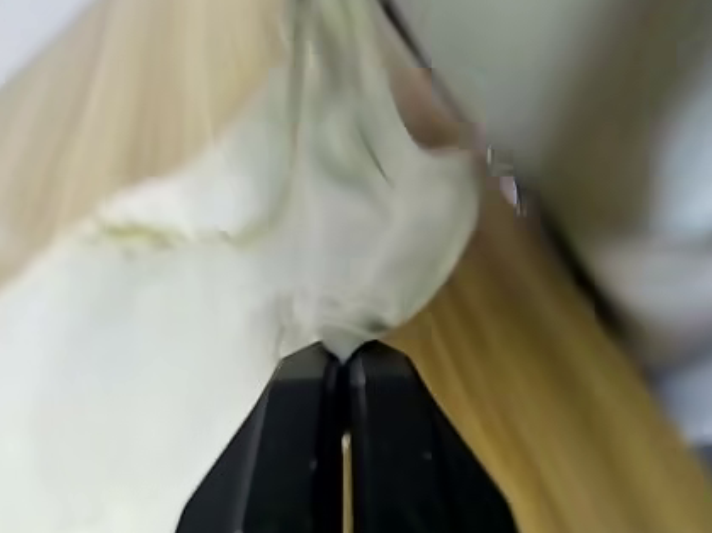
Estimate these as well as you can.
Input: Which lies at the greater depth: pixel column 497, row 433 or pixel column 332, row 386?
(1) pixel column 332, row 386
(2) pixel column 497, row 433
Output: 2
Input: Work out how far pixel column 418, row 401 is from the camera's viewpoint.
(1) 11.0 cm
(2) 4.7 cm
(3) 3.1 cm
(4) 7.2 cm
Output: 4
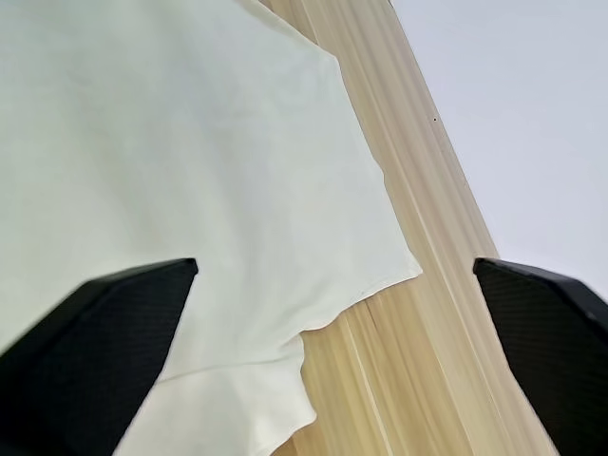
Input: Which lies at the greater depth: pixel column 558, row 424 or pixel column 503, row 343?
(1) pixel column 503, row 343
(2) pixel column 558, row 424
Output: 1
Input: Work out how far pixel column 106, row 339 is from the camera's viewpoint.
(1) 13.0 cm
(2) 6.3 cm
Output: 2
